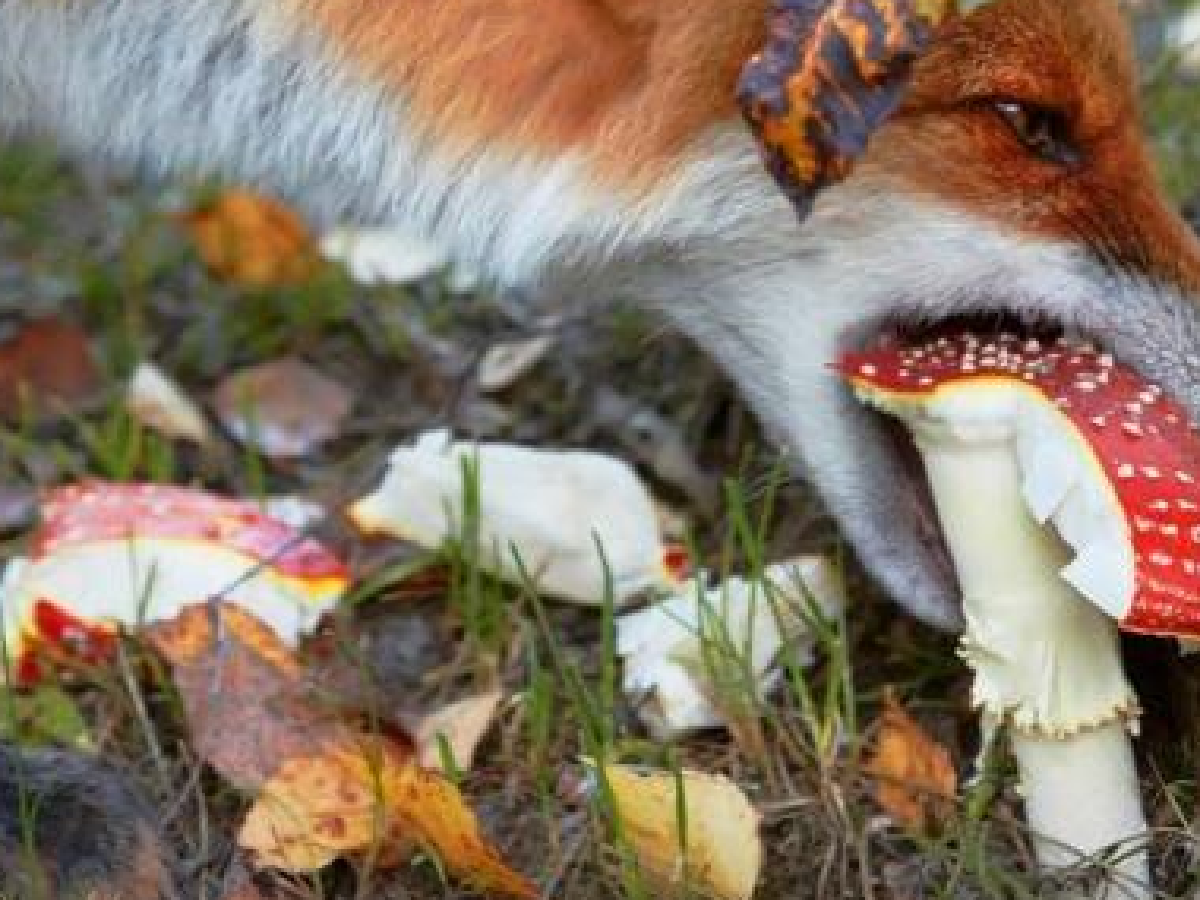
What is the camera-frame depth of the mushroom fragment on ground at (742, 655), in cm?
306.4
